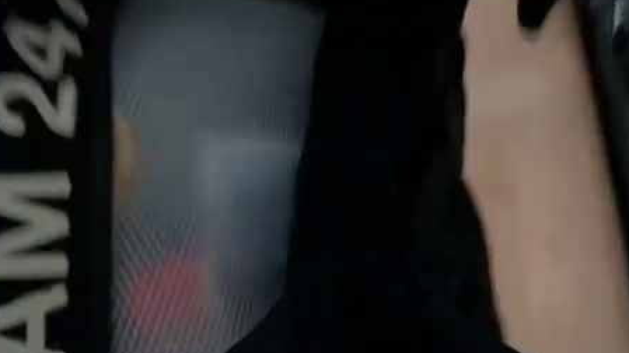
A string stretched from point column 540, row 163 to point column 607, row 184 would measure 8.9 cm.
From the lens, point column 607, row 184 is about 44.9 cm away.
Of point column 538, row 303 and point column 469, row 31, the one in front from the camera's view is point column 538, row 303.
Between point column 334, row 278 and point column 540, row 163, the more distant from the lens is point column 540, row 163.
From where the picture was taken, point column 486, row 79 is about 42.2 cm away.
